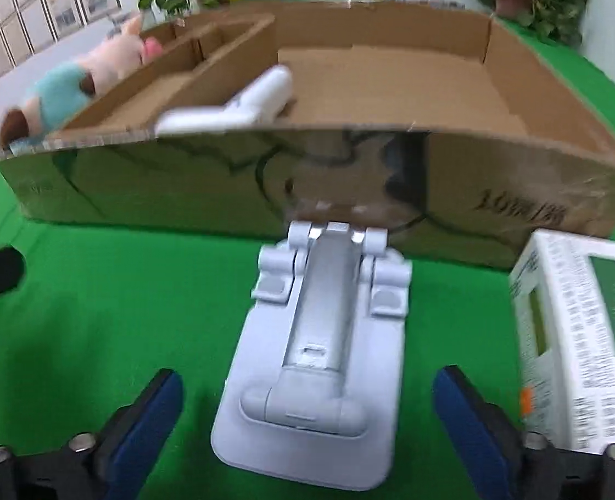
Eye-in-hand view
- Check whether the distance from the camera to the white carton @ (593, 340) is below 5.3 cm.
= no
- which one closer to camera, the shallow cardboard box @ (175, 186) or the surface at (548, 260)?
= surface at (548, 260)
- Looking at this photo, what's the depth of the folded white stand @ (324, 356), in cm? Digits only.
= 11.1
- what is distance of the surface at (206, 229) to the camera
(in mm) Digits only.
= 184
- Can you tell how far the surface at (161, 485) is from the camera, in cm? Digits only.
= 10.2
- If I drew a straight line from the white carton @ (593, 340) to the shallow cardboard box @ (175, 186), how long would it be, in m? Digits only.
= 0.197
